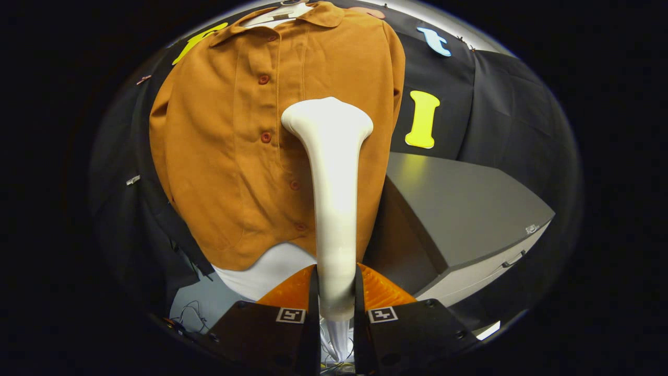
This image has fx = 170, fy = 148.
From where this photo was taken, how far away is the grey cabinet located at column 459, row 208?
About 162 millimetres.
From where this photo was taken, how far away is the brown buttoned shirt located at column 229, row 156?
About 201 millimetres.
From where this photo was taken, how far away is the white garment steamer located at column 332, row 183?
About 130 millimetres.
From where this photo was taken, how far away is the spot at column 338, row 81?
About 174 millimetres.
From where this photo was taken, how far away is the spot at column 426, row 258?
About 126 millimetres.
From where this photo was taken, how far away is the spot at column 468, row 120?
About 632 millimetres.
